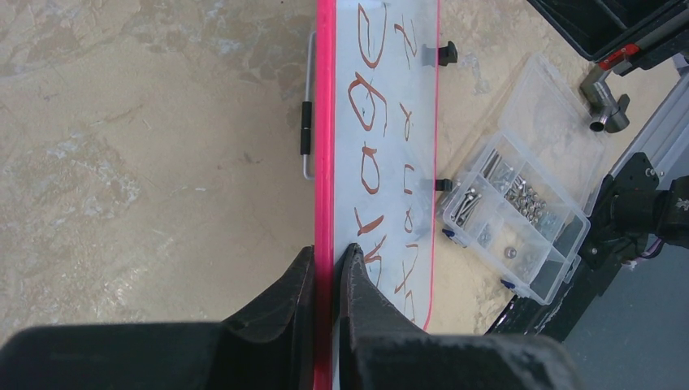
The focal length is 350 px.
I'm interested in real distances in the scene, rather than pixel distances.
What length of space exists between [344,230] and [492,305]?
40.1 cm

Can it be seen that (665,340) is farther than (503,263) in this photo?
Yes

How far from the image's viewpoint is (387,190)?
198 millimetres

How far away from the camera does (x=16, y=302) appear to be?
28.3cm

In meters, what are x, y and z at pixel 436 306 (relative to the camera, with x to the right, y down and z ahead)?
(0.107, 0.134, 0.430)

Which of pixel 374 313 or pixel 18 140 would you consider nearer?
pixel 374 313

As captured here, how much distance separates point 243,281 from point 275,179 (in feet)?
0.350

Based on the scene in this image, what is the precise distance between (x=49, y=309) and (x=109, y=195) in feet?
0.349

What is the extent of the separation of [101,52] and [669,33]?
1.314 ft

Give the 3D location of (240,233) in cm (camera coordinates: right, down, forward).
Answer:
(-10.8, 3.5, 34.2)

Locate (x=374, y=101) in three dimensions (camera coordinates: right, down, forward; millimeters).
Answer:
(12, -47, 171)

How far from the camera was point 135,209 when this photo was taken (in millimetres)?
309

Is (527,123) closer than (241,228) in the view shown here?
No

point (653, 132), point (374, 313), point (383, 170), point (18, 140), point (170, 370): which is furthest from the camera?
point (653, 132)

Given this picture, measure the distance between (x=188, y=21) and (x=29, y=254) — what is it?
0.241m

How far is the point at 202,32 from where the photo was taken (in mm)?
321

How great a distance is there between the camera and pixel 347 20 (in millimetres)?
135

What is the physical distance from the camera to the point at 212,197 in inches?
13.06

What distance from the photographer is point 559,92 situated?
18.97 inches

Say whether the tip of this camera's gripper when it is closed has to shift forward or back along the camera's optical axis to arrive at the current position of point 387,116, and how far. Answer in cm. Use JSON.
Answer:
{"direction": "forward", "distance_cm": 4.5}

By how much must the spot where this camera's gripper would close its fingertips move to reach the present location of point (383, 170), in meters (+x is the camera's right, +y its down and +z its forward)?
(0.026, -0.039, 0.041)

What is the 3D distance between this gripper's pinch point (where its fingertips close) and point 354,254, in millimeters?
18

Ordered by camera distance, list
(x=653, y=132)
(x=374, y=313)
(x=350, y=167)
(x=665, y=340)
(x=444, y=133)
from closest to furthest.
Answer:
(x=374, y=313) < (x=350, y=167) < (x=444, y=133) < (x=653, y=132) < (x=665, y=340)

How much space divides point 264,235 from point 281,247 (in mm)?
22

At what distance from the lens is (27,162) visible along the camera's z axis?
28.1 cm

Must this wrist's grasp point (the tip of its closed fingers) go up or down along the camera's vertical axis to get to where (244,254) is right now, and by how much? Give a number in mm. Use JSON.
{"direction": "down", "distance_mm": 32}

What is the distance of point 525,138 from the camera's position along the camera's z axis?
0.464 meters
